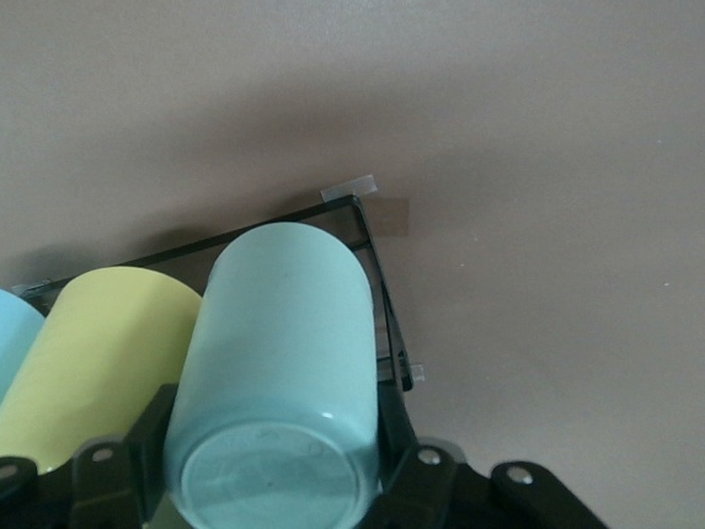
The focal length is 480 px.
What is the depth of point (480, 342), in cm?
30.0
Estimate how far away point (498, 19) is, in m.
0.23
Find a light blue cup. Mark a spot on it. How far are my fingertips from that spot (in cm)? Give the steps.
Where the fingertips would meet: pixel (283, 409), depth ≈ 16.4 cm
Light blue cup: pixel (271, 445), depth ≈ 11.4 cm
Ahead = object depth − fingertip depth = 11.4 − 16.4 = -5.0 cm
Right of the fingertips ≈ 0.0 cm
Down from the fingertips ≈ -0.9 cm
Total distance = √(ahead² + right² + down²) = √((-5.0)² + 0.0² + (-0.9)²) = 5.1 cm
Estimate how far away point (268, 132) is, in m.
0.26
